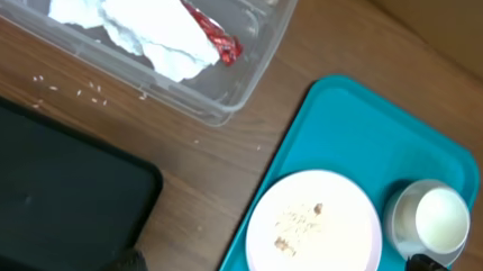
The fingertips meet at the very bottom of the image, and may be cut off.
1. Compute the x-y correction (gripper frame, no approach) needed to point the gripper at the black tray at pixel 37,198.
left by 0.278 m; down by 0.173 m
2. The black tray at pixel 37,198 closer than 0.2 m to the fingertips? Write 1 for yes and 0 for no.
0
